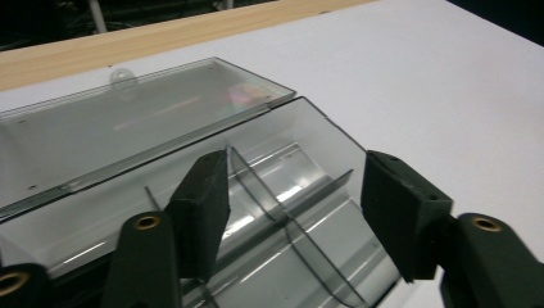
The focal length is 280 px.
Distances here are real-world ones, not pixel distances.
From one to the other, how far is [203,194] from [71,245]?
0.135 meters

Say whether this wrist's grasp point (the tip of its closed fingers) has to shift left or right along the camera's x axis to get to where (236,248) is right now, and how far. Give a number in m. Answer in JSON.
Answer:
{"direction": "left", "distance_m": 0.031}

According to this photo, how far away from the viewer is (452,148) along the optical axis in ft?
0.876

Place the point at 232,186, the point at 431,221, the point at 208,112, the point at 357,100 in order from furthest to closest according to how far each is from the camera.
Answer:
the point at 357,100, the point at 208,112, the point at 232,186, the point at 431,221

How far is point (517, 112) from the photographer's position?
324 mm

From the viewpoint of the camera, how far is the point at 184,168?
0.197 metres

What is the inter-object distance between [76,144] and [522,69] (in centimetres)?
54.6

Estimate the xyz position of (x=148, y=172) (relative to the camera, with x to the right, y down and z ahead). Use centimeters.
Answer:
(-8.5, 1.2, 18.9)

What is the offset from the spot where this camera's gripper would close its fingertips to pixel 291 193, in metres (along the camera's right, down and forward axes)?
(0.005, 0.021, 0.090)

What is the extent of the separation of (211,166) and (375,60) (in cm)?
31.8

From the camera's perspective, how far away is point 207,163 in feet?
0.298

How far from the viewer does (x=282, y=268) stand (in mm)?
168

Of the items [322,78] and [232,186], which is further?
[322,78]

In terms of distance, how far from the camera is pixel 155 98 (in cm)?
24.2

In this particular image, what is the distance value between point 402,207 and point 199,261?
5.8cm

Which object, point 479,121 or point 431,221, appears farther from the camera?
point 479,121

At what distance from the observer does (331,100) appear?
0.282 m

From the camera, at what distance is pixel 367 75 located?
32.2 cm

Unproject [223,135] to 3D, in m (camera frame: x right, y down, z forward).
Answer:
(-0.030, -0.012, 0.176)

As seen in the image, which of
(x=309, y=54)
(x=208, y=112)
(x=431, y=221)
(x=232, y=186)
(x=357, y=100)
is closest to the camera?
(x=431, y=221)

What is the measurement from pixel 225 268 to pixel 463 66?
0.402 metres

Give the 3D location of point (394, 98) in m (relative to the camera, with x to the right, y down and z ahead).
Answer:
(0.133, -0.061, 0.302)

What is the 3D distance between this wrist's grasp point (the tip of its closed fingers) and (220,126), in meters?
0.076

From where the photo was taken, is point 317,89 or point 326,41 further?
point 326,41

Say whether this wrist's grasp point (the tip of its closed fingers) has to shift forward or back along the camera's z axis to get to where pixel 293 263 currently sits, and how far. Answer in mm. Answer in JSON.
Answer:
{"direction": "forward", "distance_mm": 57}

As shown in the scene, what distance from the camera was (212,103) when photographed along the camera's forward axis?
24.5 centimetres

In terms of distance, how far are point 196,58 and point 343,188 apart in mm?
200
